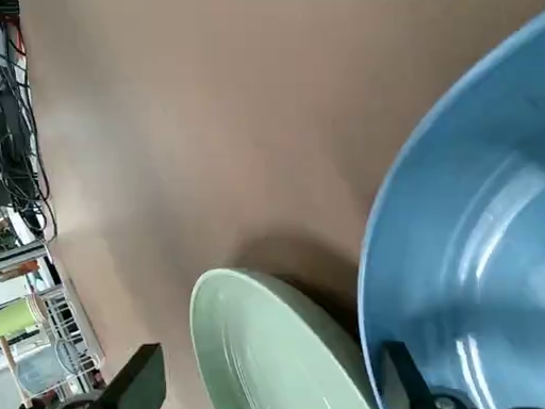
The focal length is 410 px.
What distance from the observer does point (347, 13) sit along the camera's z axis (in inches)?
5.65

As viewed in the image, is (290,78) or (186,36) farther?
(186,36)

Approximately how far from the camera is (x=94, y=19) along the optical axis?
349 mm

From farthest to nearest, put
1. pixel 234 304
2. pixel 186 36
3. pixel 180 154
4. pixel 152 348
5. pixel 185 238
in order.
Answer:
1. pixel 185 238
2. pixel 180 154
3. pixel 234 304
4. pixel 186 36
5. pixel 152 348

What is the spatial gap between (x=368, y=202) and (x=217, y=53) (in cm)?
11.6

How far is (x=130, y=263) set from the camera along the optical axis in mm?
485

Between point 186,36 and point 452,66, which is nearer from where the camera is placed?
point 452,66

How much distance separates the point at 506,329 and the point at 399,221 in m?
0.054

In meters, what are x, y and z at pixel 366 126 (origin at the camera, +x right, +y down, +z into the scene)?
(0.035, -0.029, 0.150)

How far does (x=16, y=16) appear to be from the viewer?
1.887 feet

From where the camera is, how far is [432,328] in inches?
5.40

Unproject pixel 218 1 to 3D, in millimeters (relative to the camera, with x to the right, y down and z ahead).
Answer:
(-26, -98, 204)

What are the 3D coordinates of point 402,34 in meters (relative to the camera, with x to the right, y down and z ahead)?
(0.041, -0.053, 0.129)

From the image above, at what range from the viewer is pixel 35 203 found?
36.66 inches

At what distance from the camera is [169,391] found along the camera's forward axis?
0.524 metres

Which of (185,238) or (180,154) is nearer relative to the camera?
(180,154)

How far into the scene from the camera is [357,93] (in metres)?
0.150

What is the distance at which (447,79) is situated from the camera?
0.395 feet

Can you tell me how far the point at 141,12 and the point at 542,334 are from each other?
281 millimetres

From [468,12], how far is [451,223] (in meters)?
0.059

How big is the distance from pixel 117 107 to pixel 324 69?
0.256 metres

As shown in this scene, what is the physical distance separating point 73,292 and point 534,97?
107.4 centimetres

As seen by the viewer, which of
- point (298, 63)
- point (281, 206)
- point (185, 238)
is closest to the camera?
point (298, 63)
